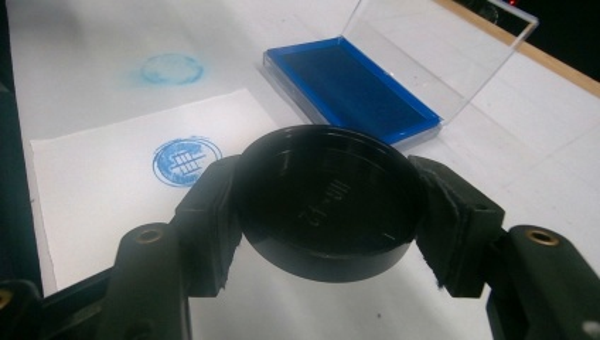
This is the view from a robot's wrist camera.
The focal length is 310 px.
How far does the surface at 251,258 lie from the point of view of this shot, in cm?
16.2 cm
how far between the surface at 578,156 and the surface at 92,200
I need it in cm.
36.5 cm
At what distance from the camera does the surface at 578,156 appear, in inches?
10.2 in
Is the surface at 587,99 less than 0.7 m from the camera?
yep
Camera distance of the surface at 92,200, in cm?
17.0 cm
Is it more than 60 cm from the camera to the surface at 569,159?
nope
